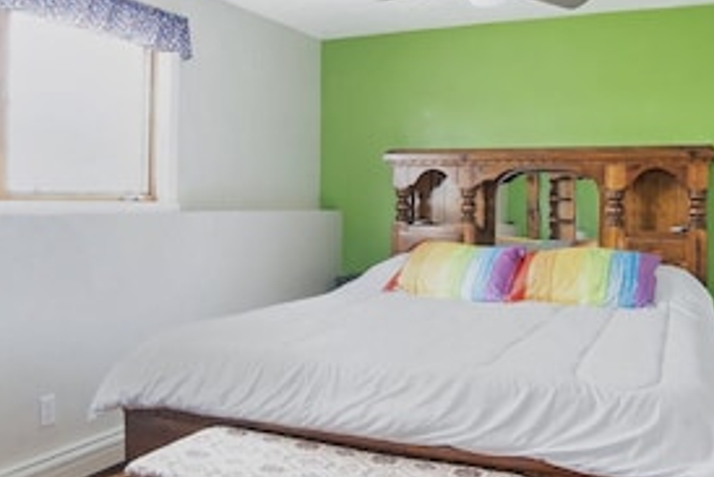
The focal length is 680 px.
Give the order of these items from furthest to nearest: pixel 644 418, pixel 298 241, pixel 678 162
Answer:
pixel 298 241 → pixel 678 162 → pixel 644 418

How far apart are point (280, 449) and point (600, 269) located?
75.2 inches

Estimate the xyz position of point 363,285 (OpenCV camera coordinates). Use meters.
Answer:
(0.05, 0.24, 3.65)

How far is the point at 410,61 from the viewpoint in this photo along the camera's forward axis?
14.7 feet

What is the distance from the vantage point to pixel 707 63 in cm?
368

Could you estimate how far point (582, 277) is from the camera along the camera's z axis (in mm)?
3220

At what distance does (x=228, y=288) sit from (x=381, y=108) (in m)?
1.67

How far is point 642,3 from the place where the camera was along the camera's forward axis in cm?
371

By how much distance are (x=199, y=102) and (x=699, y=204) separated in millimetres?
2764

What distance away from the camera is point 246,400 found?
224 cm

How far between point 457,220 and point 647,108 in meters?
1.31

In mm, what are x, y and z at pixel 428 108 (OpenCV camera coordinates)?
(489, -868, 4433)

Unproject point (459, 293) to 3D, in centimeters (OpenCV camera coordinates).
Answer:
(52, 26, 334)

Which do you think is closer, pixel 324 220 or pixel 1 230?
pixel 1 230

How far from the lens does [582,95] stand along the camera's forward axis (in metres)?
3.98

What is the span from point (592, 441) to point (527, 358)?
389mm

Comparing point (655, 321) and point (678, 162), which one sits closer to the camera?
point (655, 321)

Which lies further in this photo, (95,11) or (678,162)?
(678,162)

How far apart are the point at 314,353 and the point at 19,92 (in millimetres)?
1746

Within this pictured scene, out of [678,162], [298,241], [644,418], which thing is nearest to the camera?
[644,418]

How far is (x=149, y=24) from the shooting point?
331cm

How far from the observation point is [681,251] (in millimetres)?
3637

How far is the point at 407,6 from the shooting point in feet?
12.8
